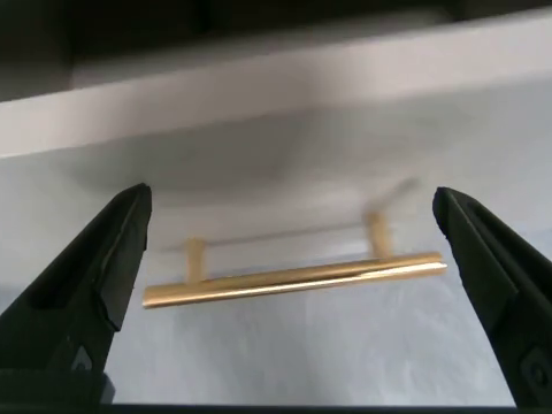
(1) Depth to pixel column 191, row 354, please. (in mm)
Solution: Roughly 646 millimetres
(2) Depth estimate for pixel column 275, row 350, please. (in mm)
Solution: Roughly 633 millimetres
(3) Let me know the depth of pixel column 221, row 350. (in mm)
Solution: Roughly 642 millimetres
(4) i need the depth for pixel column 380, row 336
(in mm)
Solution: Roughly 624 millimetres
